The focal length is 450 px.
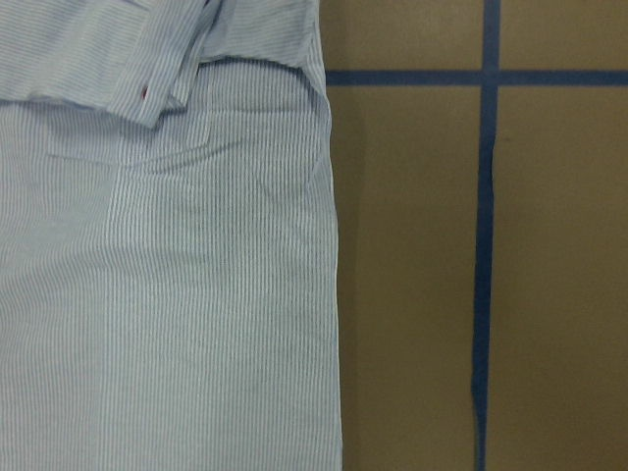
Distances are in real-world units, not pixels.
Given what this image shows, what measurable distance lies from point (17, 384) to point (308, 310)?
0.20m

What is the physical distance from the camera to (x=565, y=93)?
0.27m

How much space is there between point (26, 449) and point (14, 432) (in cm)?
1.4

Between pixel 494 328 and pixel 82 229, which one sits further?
pixel 82 229

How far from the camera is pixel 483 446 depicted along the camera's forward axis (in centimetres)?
26.9

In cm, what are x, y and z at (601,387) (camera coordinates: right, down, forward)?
(16.7, 8.9, 26.4)

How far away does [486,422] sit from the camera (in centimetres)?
26.9

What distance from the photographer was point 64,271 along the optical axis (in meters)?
0.29

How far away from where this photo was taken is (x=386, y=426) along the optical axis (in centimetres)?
27.5

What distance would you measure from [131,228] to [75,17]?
5.71 inches

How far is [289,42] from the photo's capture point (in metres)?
0.28

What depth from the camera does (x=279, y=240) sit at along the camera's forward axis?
0.28m

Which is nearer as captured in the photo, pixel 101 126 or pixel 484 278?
pixel 484 278

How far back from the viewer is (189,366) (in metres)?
0.28

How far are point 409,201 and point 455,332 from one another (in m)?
0.08

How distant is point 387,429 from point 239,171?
0.18 m

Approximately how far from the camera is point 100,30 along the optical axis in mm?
293

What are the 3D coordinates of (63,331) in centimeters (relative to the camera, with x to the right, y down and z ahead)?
(-16.1, 6.2, 28.9)

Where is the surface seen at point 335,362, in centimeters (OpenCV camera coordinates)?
(1.2, 7.8, 27.4)

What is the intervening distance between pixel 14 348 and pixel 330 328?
20.5cm
